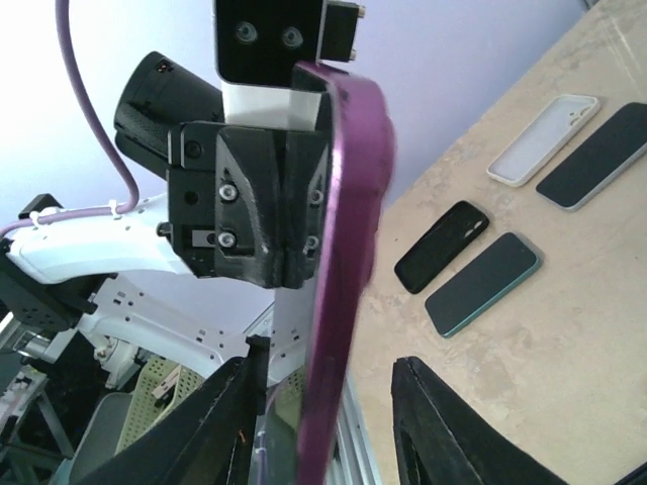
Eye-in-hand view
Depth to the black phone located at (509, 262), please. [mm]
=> 467 mm
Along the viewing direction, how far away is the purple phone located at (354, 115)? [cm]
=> 6.1 cm
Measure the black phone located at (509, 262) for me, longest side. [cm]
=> 14.4 cm
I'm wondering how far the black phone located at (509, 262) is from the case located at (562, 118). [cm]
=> 23.5 cm
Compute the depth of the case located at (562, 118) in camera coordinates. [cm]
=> 54.1 cm
